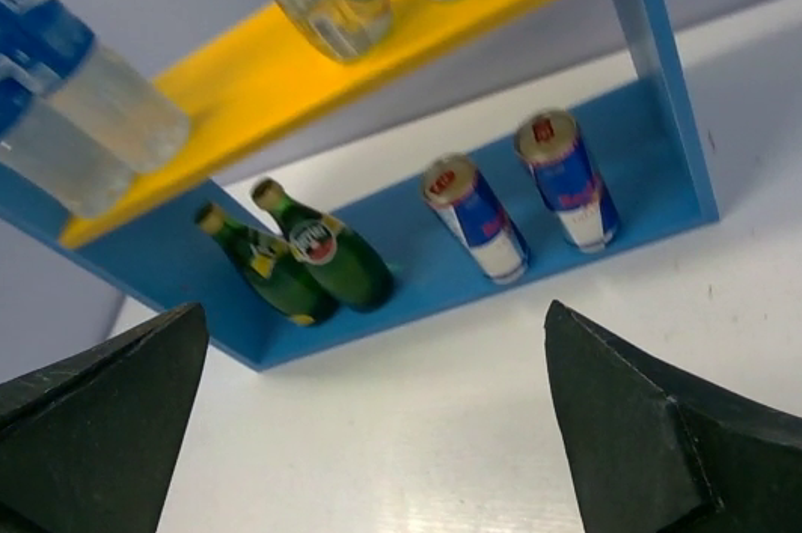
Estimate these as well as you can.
How much reach is still needed along the approach axis to get level with the can near 457,191? [inches] Approximately 10.0 in.
Give the depth of the green bottle near 342,262 relative to the camera. [inches] I'd estimate 22.8 in.
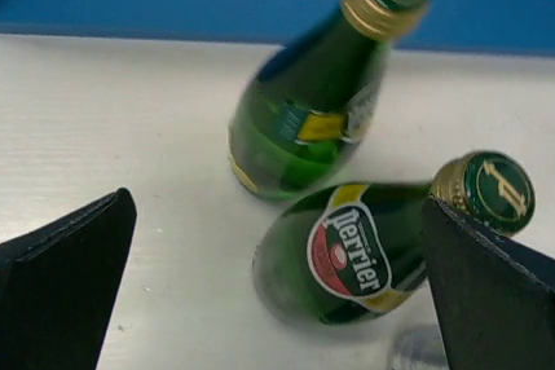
How much reach is still needed along the approach axis to get level with the Perrier bottle near 302,118? [inches] Approximately 2.7 in.
